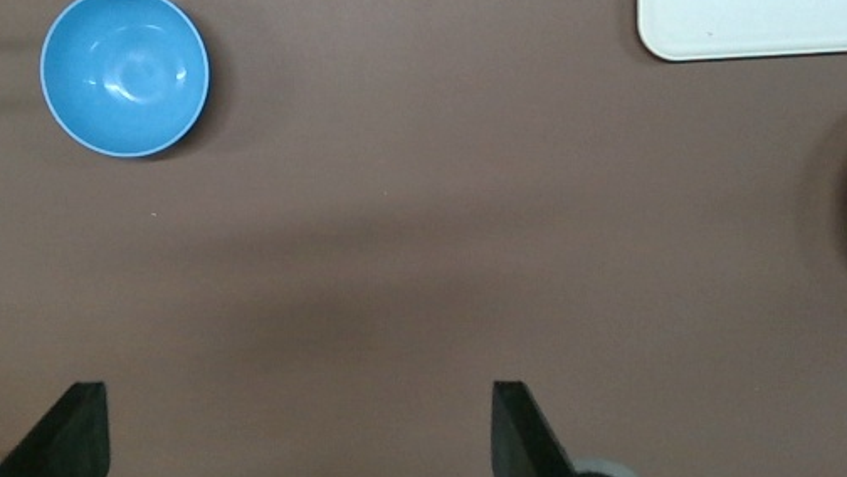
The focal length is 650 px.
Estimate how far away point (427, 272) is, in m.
0.577
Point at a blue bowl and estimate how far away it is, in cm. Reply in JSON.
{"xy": [123, 66], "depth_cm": 54.9}
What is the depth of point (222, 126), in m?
0.566
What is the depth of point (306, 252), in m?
0.576
